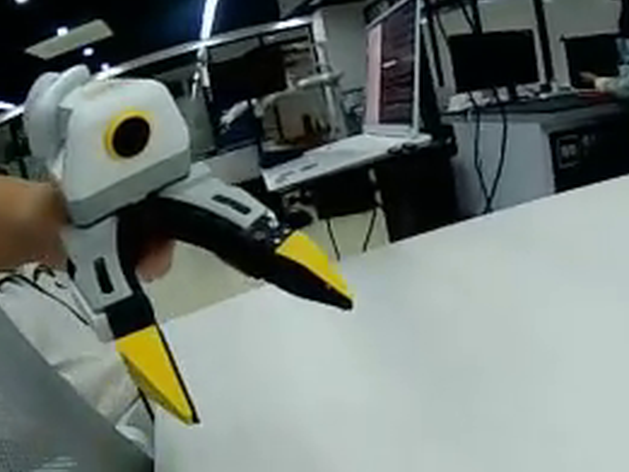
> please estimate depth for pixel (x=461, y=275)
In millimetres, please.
520 mm from the camera.
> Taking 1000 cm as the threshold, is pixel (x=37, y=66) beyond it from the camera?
no
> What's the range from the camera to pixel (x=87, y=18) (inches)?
It's about 158.6 in away.
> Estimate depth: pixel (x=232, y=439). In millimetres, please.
I'd say 344 mm.
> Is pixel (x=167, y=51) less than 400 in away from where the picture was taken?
yes
